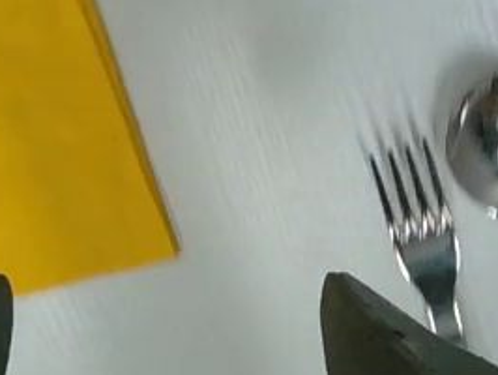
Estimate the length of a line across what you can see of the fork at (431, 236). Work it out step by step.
Physical size ~ 2.3 cm
Opposite edges: (395, 248), (454, 230)
Apparent size = sqrt((454 - 395)**2 + (248 - 230)**2) = 62 px
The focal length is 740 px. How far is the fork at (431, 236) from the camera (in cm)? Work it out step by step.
Distance = focal length * physical size / apparent size = 740 * 2.3 / 62 = 27.5 cm
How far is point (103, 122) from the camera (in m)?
0.300
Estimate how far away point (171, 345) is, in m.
0.331
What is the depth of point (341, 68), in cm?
27.2
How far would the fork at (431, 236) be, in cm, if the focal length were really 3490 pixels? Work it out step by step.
Distance = focal length * physical size / apparent size = 3490 * 2.3 / 62 = 129.5 cm
